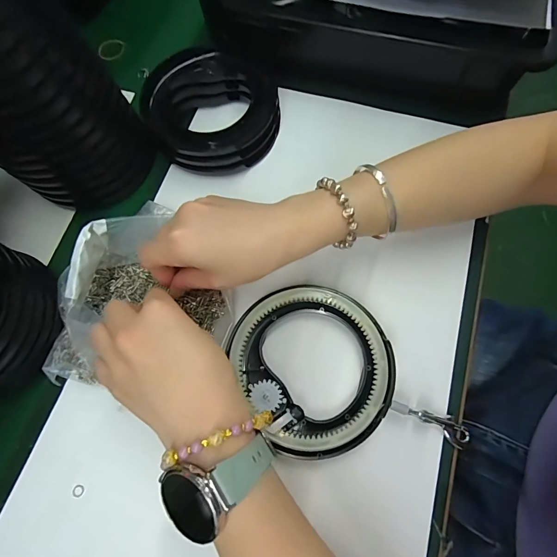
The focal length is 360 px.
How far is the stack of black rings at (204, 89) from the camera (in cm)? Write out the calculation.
Edges: (140, 112), (280, 112)
True size ≈ 14.3 cm
Apparent size = 280 - 140 = 140 px
Depth = focal length * true size / apparent size = 360 * 14.3 / 140 = 36.8 cm
